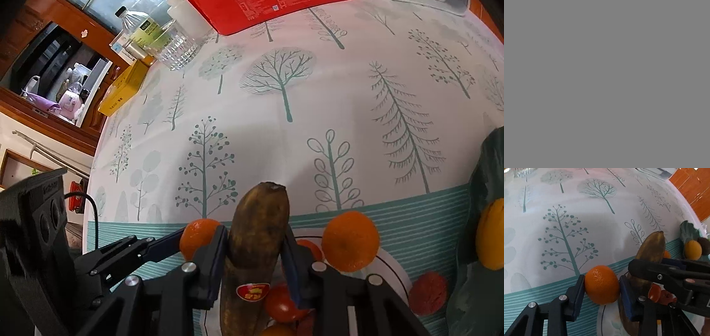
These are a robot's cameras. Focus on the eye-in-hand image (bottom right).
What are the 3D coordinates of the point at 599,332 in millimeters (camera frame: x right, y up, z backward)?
(-9, -112, -115)

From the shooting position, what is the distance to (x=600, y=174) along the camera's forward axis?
0.243 meters

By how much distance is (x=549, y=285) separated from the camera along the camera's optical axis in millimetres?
118

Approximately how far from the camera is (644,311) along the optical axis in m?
0.064

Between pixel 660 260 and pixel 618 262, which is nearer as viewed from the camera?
pixel 660 260

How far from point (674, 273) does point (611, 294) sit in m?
0.066

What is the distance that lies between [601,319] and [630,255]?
0.364ft

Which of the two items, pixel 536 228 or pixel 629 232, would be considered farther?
pixel 629 232

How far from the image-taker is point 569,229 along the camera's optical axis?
155 mm

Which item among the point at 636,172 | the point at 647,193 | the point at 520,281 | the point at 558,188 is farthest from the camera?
the point at 636,172

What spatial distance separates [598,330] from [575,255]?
0.112 meters

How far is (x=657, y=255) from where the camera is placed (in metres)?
0.107

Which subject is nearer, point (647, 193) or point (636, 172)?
point (647, 193)

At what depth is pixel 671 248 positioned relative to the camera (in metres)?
0.222

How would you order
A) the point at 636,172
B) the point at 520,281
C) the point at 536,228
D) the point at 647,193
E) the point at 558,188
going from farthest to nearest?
1. the point at 636,172
2. the point at 647,193
3. the point at 558,188
4. the point at 536,228
5. the point at 520,281

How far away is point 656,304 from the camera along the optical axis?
0.075 m

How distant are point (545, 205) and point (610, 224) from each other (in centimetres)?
12.8

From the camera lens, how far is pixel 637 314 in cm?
6.6

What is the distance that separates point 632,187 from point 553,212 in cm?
23.2

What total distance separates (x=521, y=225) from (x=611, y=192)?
0.205 meters

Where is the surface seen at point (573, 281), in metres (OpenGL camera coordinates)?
(-0.044, -0.040, -0.131)

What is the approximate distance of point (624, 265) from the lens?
0.164 meters

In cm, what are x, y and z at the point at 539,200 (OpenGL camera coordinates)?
(-13.0, 10.0, -15.4)
